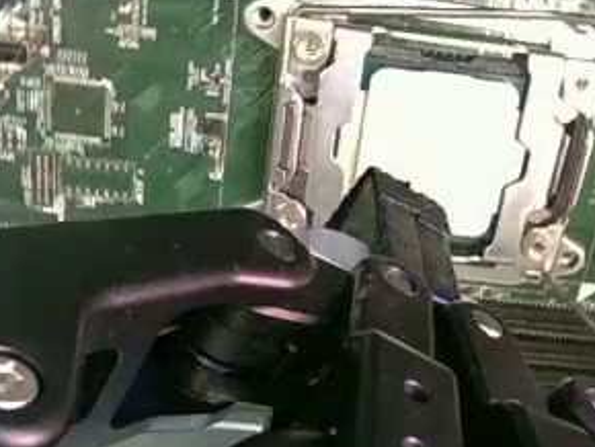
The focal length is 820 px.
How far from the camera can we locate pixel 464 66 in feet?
0.688

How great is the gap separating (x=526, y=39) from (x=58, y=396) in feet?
0.553

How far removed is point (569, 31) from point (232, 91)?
8.8 centimetres

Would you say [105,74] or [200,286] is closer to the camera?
[200,286]

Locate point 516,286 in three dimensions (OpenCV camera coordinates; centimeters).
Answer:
(6.5, 1.9, 23.7)

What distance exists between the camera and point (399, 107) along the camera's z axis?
0.209m

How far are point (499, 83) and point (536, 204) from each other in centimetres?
3.6

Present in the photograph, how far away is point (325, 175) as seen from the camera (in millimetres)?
217

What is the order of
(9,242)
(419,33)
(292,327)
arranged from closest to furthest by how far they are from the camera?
1. (9,242)
2. (292,327)
3. (419,33)

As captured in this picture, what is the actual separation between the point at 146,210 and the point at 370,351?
0.468 ft

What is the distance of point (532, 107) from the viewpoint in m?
0.209

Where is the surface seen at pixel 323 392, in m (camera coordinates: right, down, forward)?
(0.003, 0.022, 0.105)

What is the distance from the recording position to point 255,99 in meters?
0.217

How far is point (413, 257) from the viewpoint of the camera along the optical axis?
14.3cm

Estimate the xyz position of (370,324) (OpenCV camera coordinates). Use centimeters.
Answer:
(1.0, 1.4, 11.0)

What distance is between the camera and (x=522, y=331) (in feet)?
0.796

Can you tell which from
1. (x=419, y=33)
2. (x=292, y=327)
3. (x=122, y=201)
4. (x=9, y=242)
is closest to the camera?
(x=9, y=242)

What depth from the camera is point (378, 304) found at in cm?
11.9

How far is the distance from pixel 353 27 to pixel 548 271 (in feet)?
0.298

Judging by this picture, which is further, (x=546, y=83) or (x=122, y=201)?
(x=122, y=201)

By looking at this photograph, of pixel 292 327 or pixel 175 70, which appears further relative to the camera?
pixel 175 70

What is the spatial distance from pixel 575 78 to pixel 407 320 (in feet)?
0.388

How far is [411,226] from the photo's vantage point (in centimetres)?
15.2
